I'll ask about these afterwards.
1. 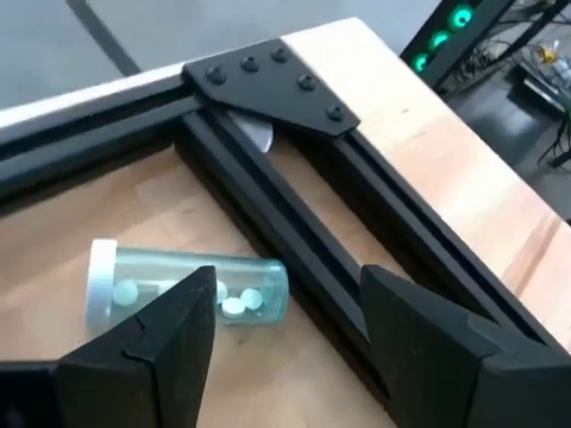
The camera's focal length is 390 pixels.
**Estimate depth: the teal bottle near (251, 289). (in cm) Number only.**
13.0

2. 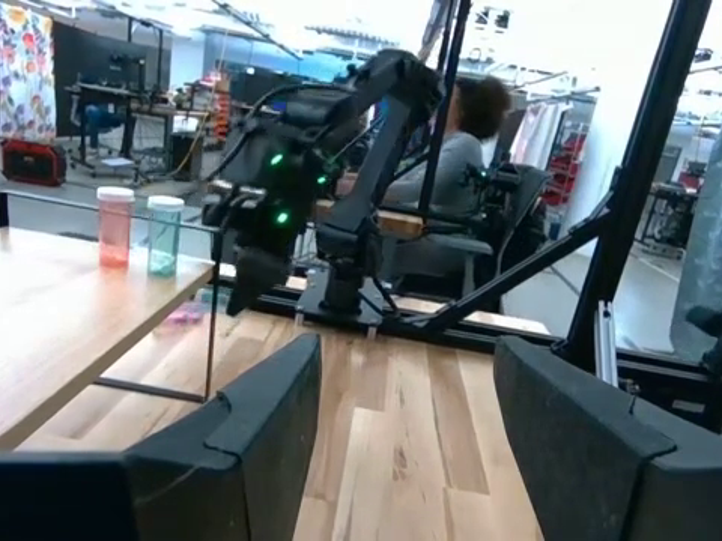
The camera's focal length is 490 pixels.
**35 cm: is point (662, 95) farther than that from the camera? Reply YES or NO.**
YES

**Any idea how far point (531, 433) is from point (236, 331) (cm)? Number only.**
62.2

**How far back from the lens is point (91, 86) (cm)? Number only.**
469.7

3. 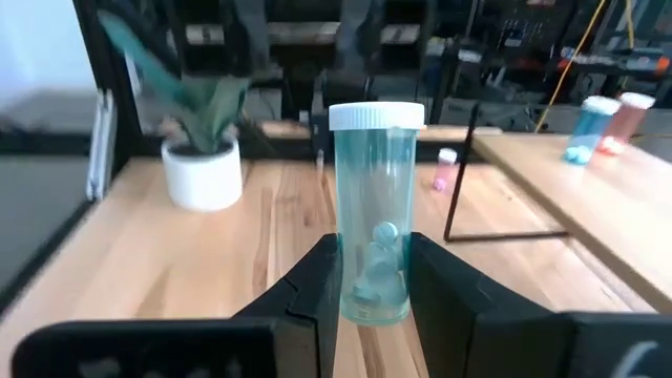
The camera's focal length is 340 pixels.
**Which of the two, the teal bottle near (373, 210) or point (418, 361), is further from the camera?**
point (418, 361)

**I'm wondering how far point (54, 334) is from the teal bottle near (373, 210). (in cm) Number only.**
7.4

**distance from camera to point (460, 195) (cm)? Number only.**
54.9

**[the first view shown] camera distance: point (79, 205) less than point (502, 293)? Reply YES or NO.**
YES

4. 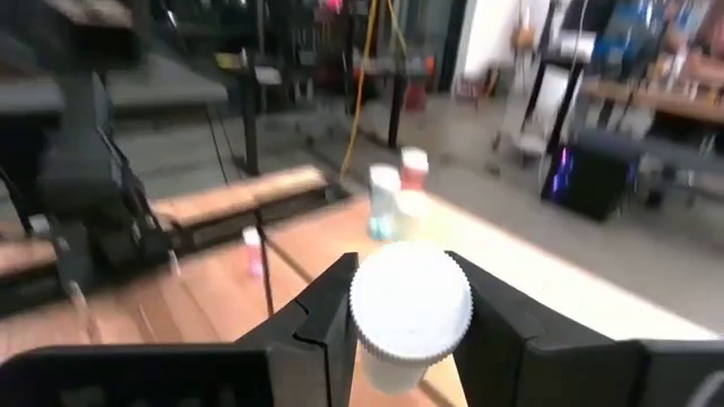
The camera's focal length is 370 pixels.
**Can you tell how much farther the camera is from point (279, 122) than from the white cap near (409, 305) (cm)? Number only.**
343.6

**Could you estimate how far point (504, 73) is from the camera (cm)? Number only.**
535.4

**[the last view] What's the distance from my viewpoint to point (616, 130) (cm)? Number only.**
262.9

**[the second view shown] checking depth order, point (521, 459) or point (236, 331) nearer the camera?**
point (521, 459)

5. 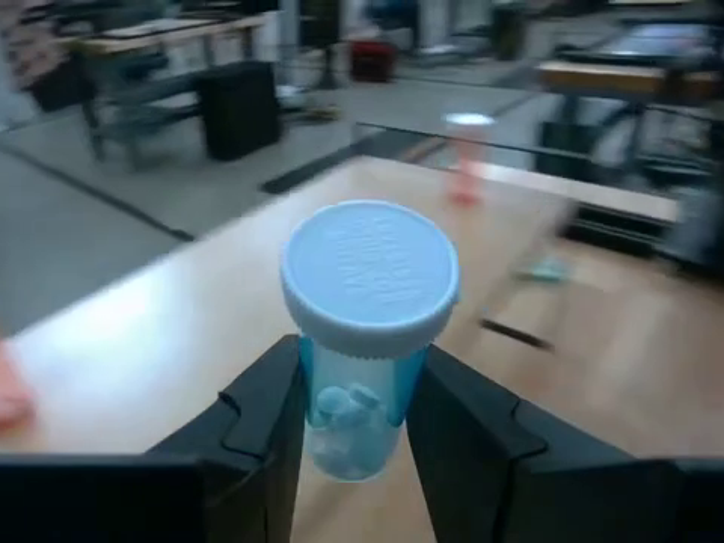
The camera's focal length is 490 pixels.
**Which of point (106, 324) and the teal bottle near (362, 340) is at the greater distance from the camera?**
point (106, 324)

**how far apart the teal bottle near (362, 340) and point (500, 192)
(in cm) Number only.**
34.8

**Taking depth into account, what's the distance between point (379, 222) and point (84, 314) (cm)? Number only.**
26.7

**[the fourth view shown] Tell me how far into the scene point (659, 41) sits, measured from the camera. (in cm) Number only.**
267.3

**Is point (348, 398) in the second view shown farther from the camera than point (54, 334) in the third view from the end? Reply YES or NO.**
YES

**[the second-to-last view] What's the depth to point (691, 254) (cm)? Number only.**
225.3

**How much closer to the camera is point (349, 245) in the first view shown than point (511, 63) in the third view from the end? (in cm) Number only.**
195.6

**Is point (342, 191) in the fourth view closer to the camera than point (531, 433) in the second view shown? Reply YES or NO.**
NO

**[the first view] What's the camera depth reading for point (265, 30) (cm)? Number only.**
159.5

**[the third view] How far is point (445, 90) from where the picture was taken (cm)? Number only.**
277.0

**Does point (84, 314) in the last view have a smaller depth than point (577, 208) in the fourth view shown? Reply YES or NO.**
YES

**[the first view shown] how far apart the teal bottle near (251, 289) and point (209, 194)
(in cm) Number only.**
4.9

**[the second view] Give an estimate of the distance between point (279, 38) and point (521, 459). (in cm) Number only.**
506.7

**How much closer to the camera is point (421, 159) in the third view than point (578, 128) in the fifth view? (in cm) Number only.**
105.8

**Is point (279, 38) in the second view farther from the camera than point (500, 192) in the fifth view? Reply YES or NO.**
YES

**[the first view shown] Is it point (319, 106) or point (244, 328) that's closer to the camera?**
point (244, 328)

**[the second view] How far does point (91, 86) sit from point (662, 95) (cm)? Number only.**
528.3

